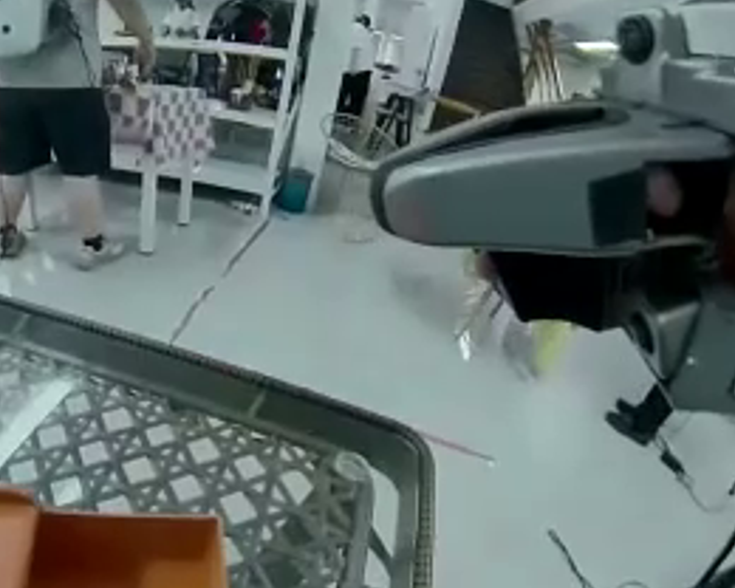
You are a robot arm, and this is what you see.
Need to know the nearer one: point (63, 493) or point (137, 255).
point (63, 493)
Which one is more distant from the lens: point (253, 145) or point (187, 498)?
point (253, 145)
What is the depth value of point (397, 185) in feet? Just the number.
0.5
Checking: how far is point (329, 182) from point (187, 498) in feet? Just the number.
11.8
